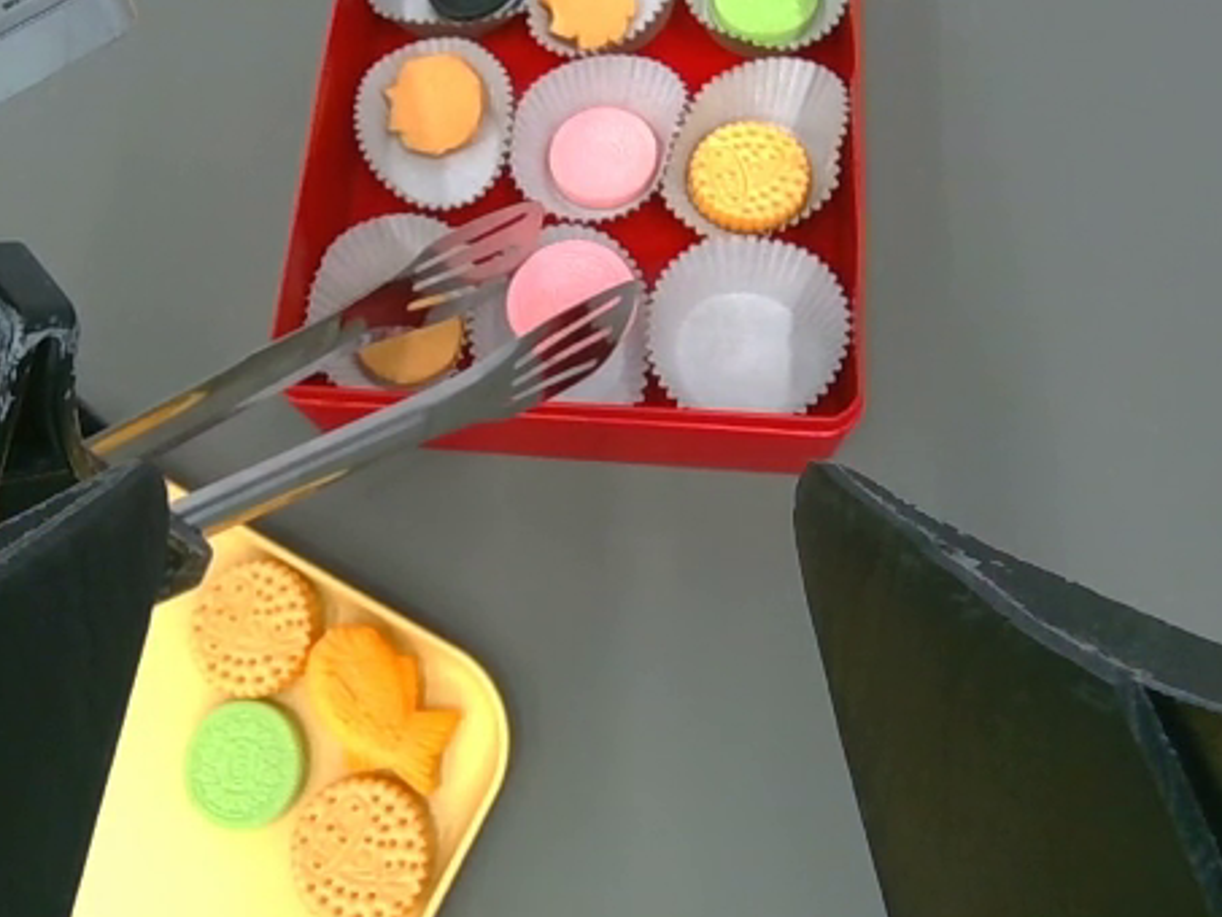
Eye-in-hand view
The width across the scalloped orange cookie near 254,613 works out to 5 centimeters.
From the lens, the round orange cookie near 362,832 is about 35 centimeters away.
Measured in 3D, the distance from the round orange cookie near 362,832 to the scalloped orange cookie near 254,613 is 8 centimeters.
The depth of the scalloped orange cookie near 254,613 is 38 centimeters.
